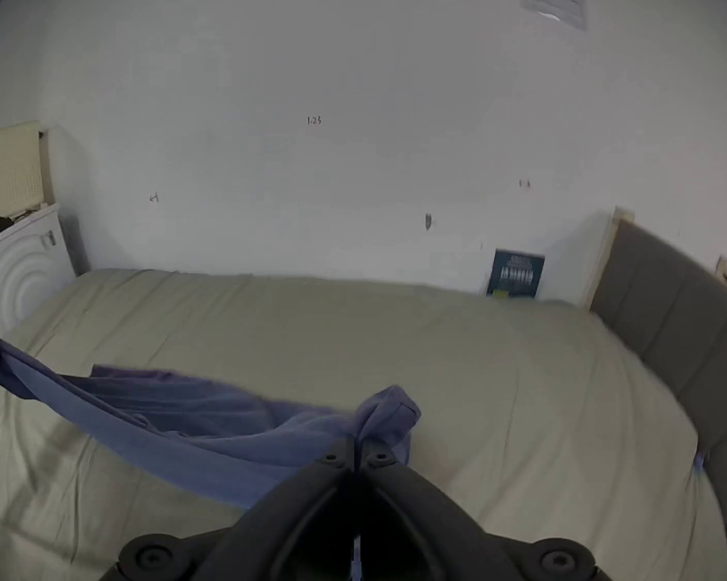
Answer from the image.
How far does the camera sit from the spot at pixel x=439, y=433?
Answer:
39.3 cm
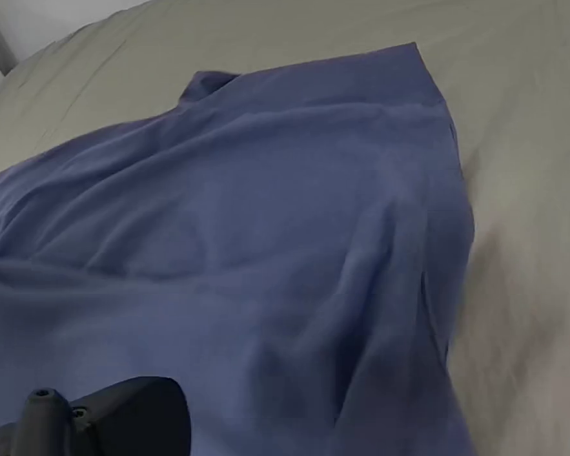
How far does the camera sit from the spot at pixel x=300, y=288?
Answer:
19.9 cm
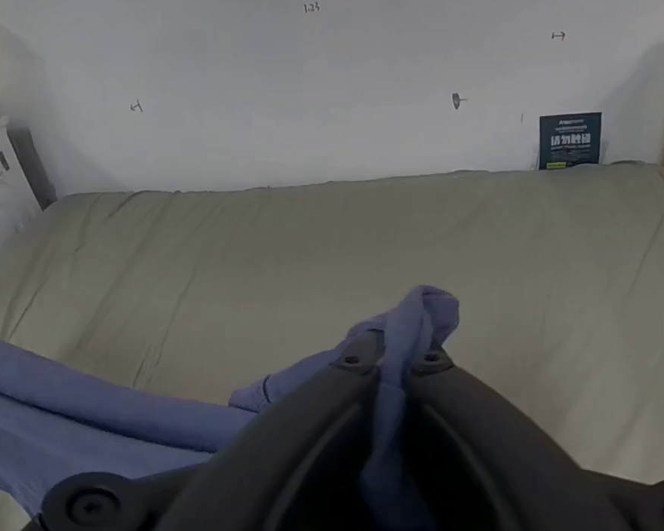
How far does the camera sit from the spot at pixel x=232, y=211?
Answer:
112.9 cm
